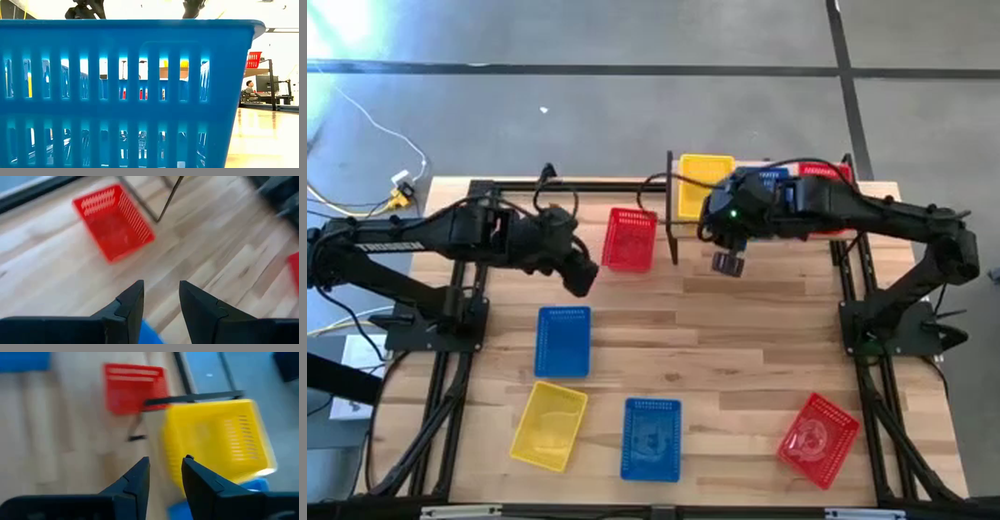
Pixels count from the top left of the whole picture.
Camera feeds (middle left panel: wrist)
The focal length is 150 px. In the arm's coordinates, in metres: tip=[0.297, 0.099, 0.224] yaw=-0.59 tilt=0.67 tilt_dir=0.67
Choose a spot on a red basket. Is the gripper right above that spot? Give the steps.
Red basket: pixel (115, 220)
Going straight down, the gripper lands at: (130, 299)
Gap right in the picture ~ -0.045 m
Gap up in the picture ~ 0.186 m
Picture right, in the arm's axes = (cos(yaw), sin(yaw)) = (cos(-0.59), sin(-0.59)) = (0.831, -0.556)
Picture up, in the arm's axes = (-sin(yaw), cos(yaw)) = (0.556, 0.831)
Move = gap right * picture right + gap up * picture up = -0.045 * (0.831, -0.556) + 0.186 * (0.556, 0.831) = (0.066, 0.180) m
Target = tip + move = (0.297, 0.099) + (0.066, 0.180) = (0.363, 0.279) m
Length of the move = sqrt(0.066**2 + 0.180**2) = 0.192 m
Lined up (within 0.02 m)? 0.192 >= 0.02, so no
